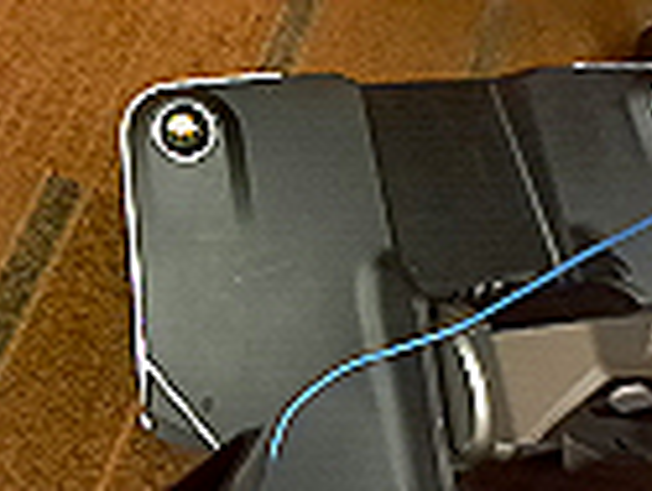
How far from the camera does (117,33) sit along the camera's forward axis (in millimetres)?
701

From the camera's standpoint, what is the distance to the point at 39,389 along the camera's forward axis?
0.632m

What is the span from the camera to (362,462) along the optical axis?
0.386 meters

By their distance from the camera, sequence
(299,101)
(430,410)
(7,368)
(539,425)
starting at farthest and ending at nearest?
(7,368), (299,101), (430,410), (539,425)

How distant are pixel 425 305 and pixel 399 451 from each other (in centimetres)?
12.0

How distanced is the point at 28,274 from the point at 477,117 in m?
0.609

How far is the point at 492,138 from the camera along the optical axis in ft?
1.701

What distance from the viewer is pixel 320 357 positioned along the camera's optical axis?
1.297 ft

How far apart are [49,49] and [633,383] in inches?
31.13

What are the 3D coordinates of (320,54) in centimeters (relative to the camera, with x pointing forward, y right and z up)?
(76.7, -0.8, 30.9)

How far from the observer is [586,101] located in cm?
51.9

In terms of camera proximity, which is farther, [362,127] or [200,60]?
[200,60]

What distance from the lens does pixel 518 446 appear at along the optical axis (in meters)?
0.321

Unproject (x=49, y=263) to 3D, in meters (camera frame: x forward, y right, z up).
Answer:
(0.651, -0.376, -0.025)

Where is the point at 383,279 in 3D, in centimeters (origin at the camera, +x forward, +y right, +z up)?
(41.1, 5.0, -3.0)

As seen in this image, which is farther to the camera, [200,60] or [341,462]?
[200,60]

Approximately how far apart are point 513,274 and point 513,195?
3.44 inches

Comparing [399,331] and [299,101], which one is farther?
[299,101]

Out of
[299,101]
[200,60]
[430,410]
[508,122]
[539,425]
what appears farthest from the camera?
[200,60]

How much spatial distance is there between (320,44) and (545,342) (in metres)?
0.614

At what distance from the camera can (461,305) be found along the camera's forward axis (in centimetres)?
38.3

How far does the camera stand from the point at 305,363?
393mm

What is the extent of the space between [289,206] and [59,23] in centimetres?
52.2
